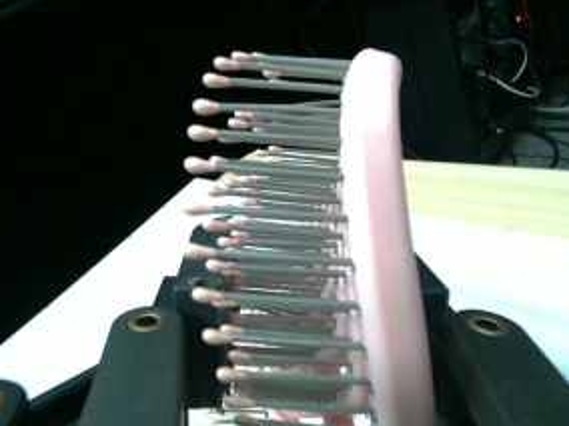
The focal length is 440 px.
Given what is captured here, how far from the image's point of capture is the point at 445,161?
136.3cm

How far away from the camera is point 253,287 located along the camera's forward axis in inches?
3.20

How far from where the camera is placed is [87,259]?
39.90 inches

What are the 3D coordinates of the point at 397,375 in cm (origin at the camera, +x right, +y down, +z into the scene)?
(1.6, 2.3, 6.3)

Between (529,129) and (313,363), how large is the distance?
5.718 feet

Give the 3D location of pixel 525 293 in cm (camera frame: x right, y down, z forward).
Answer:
(14.2, 4.7, 26.8)

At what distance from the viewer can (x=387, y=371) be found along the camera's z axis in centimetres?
6.4

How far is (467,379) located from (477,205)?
326 millimetres

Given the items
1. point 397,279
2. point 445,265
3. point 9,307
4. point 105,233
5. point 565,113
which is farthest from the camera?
point 565,113

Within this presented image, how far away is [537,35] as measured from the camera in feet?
5.080

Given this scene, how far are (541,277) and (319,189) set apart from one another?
0.798ft

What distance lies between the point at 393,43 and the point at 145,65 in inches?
26.06

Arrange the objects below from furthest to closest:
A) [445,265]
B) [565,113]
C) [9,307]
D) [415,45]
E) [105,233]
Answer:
1. [565,113]
2. [415,45]
3. [105,233]
4. [9,307]
5. [445,265]

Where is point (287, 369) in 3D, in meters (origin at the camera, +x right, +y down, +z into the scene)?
(0.000, 0.027, 0.074)

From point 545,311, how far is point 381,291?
23.4 cm

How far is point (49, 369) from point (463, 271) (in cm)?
36.3

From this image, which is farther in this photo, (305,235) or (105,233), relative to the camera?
(105,233)

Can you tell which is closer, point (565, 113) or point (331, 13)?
point (331, 13)

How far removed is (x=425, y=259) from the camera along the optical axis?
0.316 meters

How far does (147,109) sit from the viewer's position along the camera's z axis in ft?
3.466

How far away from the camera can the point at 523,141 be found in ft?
5.051

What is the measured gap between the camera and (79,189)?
3.207ft

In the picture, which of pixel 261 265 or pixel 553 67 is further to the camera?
pixel 553 67
